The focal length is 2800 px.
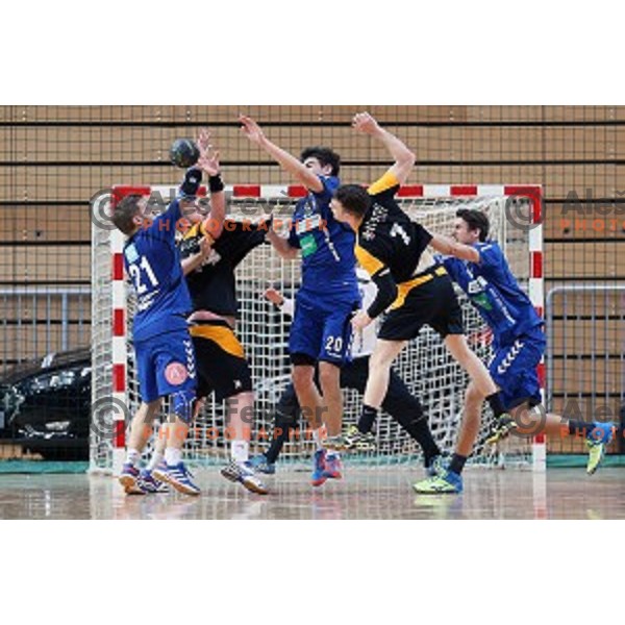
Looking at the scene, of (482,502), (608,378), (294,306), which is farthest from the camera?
(608,378)

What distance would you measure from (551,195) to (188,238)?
11.9 metres

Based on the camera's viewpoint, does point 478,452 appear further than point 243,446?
Yes

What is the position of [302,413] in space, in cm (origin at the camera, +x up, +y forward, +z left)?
(-76, 2130, 8)

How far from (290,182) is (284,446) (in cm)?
537

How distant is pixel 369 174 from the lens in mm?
29375

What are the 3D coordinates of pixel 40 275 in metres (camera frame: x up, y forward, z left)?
(0.39, 29.36, 2.85)

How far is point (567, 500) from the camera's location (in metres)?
16.7

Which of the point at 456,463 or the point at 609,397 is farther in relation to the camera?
the point at 609,397

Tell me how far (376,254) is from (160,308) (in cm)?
133

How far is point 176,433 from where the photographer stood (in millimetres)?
16594

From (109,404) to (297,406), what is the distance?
8.91 feet

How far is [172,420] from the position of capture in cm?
1702

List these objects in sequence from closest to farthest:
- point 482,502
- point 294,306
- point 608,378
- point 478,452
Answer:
point 482,502 → point 294,306 → point 478,452 → point 608,378

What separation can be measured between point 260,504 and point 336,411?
1.71 metres

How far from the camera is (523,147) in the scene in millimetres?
29516

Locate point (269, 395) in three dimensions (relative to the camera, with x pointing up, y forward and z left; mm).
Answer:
(-708, 23984, 370)

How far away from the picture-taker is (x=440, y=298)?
17.0 metres

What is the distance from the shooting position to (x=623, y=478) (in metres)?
21.2

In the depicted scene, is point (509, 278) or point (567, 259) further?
point (567, 259)

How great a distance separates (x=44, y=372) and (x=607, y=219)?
6801 mm

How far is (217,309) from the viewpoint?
58.0ft

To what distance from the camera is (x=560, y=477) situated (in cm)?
2134
